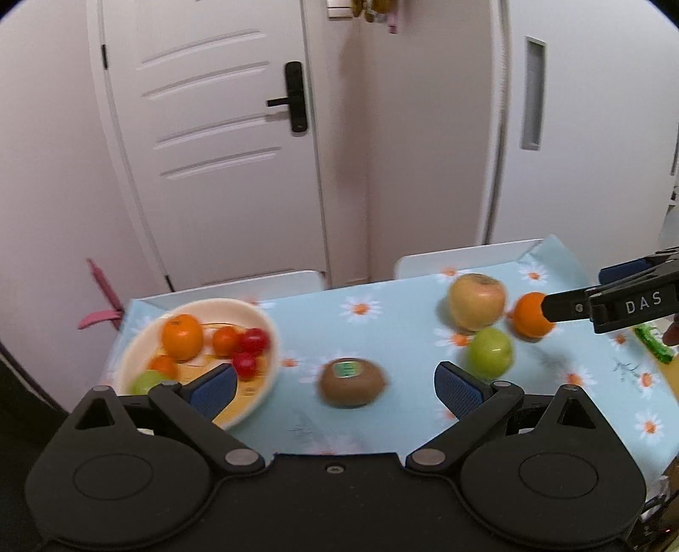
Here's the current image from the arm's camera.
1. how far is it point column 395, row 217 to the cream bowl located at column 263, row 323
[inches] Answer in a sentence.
That's roughly 28.9 inches.
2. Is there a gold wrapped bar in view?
no
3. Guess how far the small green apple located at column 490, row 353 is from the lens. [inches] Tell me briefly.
Depth: 11.0 inches.
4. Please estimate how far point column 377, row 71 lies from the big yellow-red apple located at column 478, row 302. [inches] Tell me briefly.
roughly 32.9 inches
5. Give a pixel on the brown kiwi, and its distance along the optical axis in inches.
column 352, row 381, 11.0 inches
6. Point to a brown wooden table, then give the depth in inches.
This image doesn't seem to have a brown wooden table in it.
